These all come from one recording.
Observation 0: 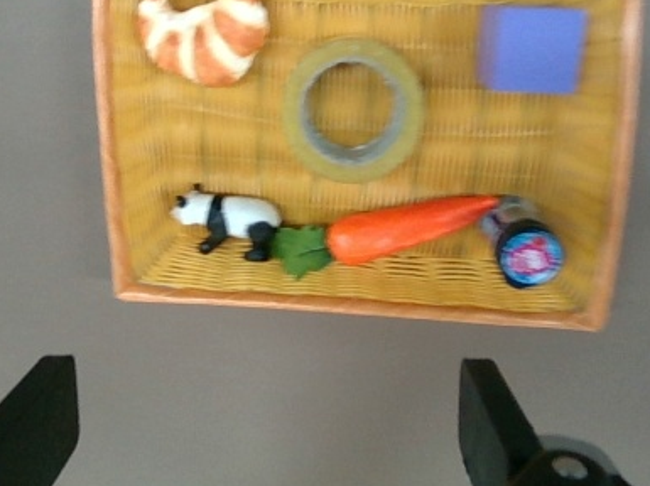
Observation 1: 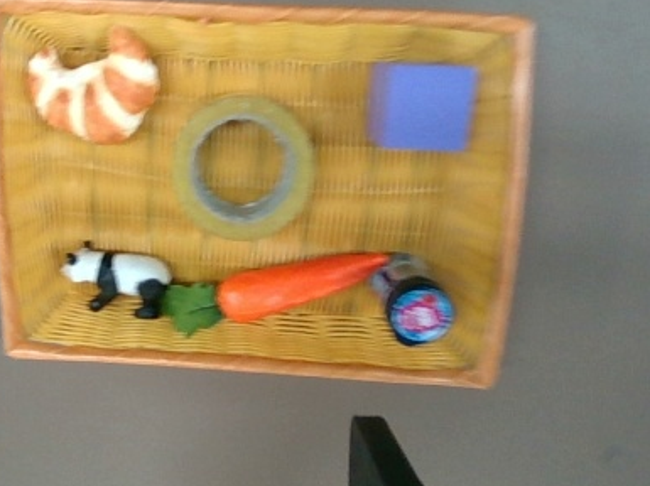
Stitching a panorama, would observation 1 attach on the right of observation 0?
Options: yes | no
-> yes
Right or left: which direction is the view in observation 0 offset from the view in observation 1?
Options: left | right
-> left
